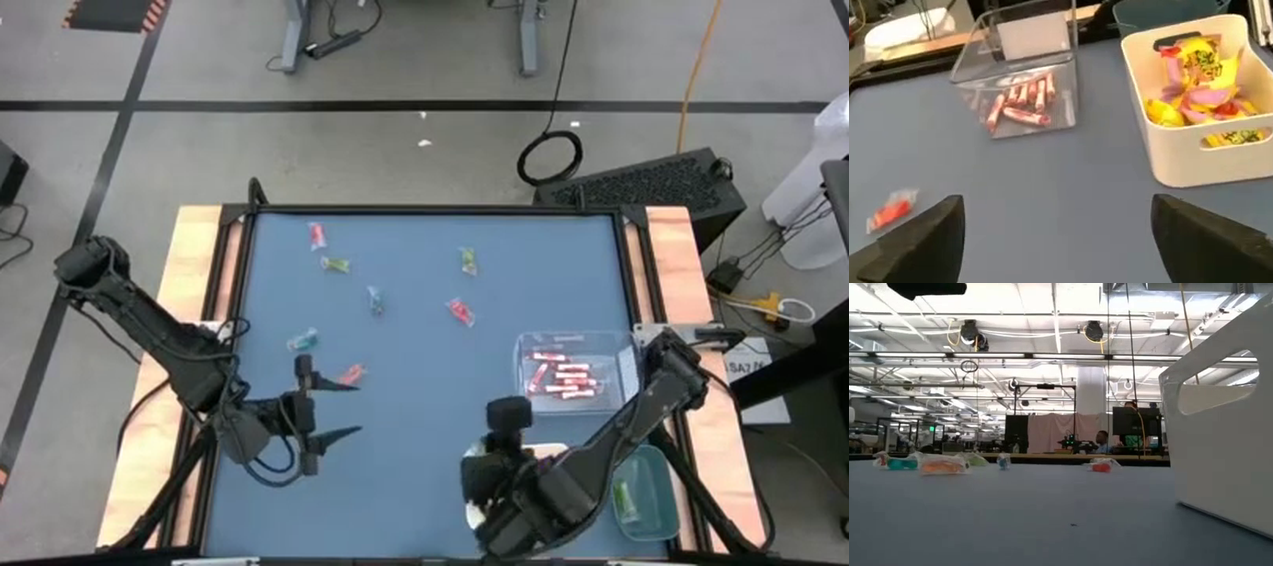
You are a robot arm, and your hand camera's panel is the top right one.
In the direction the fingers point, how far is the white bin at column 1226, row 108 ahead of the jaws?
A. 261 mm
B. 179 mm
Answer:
A
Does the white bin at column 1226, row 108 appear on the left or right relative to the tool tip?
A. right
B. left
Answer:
A
